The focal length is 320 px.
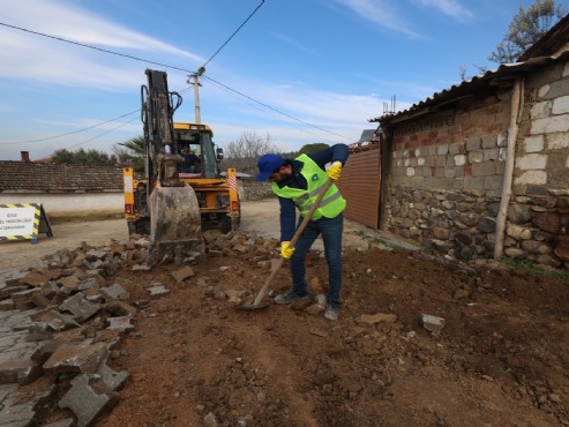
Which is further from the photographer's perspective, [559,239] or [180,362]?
[559,239]

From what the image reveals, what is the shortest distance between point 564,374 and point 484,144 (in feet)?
11.8

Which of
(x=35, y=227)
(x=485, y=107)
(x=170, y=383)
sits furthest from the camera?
(x=35, y=227)

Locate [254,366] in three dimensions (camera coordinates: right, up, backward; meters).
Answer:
(-0.21, -1.15, -2.47)

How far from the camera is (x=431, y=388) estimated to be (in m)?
2.13

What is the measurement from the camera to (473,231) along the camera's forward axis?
4.88 m

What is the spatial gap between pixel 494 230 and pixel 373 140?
4.73m

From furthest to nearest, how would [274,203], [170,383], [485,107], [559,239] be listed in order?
[274,203] → [485,107] → [559,239] → [170,383]

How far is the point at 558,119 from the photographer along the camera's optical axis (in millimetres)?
3669

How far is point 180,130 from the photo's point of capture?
7.90 m

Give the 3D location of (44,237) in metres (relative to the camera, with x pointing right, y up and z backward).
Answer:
(-6.58, -0.66, -9.80)

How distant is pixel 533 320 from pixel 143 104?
6.54 metres

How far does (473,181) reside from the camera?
4907 millimetres

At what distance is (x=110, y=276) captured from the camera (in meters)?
4.97

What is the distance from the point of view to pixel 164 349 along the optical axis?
2.84m

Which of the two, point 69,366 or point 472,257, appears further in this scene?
point 472,257

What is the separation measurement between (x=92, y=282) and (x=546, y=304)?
5.28 metres

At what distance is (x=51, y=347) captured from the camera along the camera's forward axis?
8.59ft

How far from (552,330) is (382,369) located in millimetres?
1661

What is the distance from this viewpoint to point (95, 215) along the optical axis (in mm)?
15270

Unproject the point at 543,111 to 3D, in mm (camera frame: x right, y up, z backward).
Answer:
(3333, 1318, -3833)

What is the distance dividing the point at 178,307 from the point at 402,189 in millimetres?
5251

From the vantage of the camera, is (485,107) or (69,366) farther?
(485,107)
